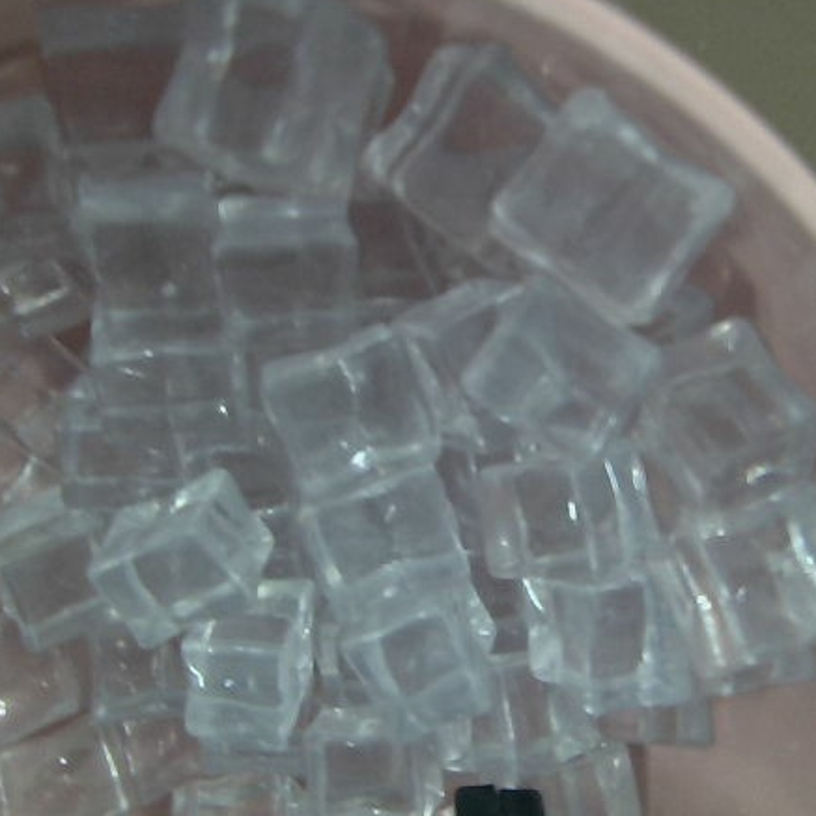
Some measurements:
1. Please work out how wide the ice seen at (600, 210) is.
around 3 centimetres
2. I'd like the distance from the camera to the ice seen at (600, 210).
around 12 centimetres
